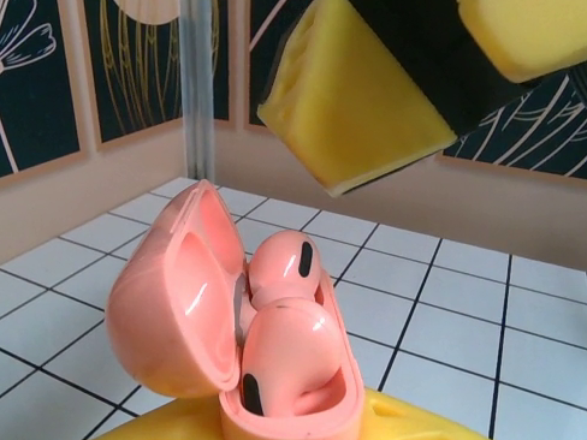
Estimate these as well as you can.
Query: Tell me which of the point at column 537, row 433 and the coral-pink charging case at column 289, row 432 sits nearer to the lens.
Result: coral-pink charging case at column 289, row 432
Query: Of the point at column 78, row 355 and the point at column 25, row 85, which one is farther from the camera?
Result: point at column 25, row 85
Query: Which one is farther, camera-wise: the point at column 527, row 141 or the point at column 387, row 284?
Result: point at column 527, row 141
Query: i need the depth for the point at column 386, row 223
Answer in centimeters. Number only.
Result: 84.3
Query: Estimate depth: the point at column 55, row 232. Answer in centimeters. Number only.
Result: 67.4
